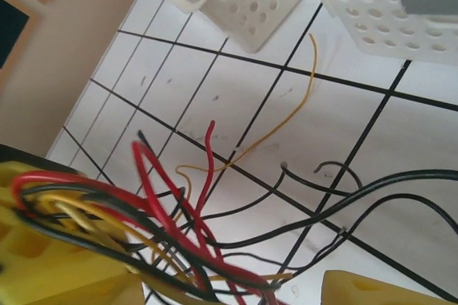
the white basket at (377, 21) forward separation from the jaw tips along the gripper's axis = 14 cm
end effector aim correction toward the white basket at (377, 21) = right: 9 cm, up: 7 cm
